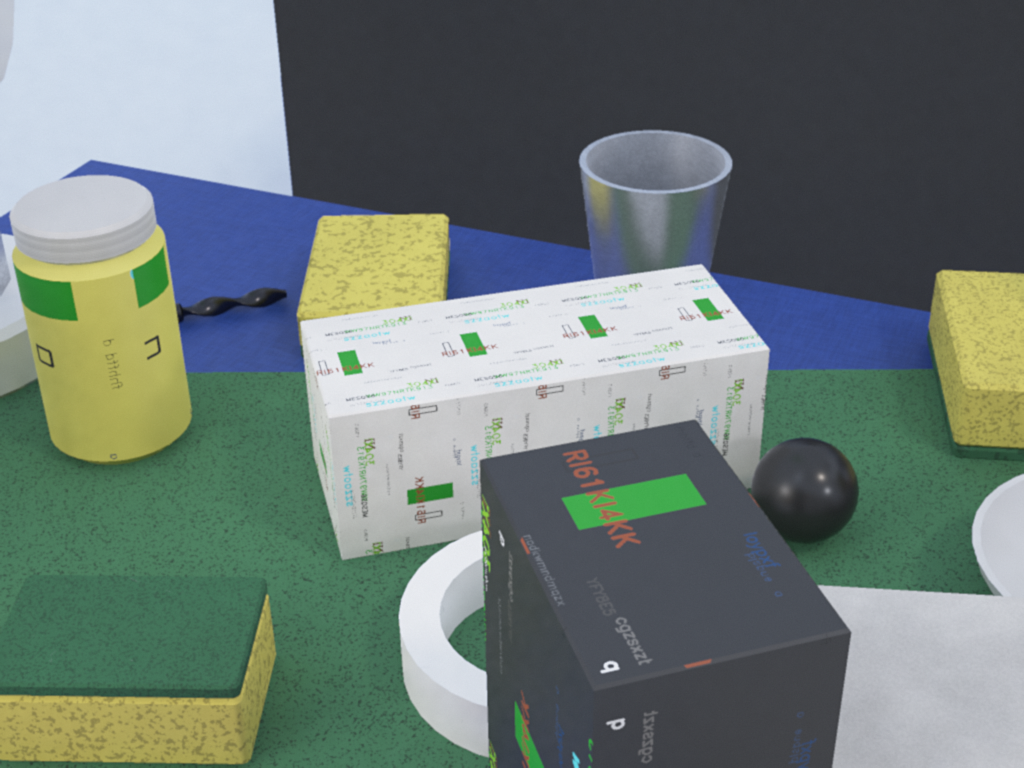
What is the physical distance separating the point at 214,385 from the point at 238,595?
20.6 cm

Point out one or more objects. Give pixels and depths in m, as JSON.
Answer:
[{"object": "cup", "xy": [651, 216], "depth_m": 0.707}]

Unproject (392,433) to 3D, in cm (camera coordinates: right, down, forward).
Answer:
(-4.6, 1.9, 58.2)

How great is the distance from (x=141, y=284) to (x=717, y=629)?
0.354 m

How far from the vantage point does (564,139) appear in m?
1.096

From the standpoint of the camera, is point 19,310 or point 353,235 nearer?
point 19,310

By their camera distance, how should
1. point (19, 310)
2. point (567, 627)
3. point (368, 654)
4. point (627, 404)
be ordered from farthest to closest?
point (19, 310), point (627, 404), point (368, 654), point (567, 627)

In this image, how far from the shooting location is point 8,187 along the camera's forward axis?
3.008 m

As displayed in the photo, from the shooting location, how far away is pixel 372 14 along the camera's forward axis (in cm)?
110.6

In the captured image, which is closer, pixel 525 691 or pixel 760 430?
pixel 525 691

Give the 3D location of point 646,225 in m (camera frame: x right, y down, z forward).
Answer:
(0.063, -0.075, 0.710)

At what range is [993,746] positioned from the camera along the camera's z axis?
417 mm

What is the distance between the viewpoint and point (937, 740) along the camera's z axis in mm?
420

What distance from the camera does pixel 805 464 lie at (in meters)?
0.591

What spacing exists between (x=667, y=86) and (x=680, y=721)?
2.466 ft

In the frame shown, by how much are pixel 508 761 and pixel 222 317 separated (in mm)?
397

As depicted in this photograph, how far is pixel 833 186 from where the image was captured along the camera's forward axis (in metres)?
1.031

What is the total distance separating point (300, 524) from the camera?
2.064 ft
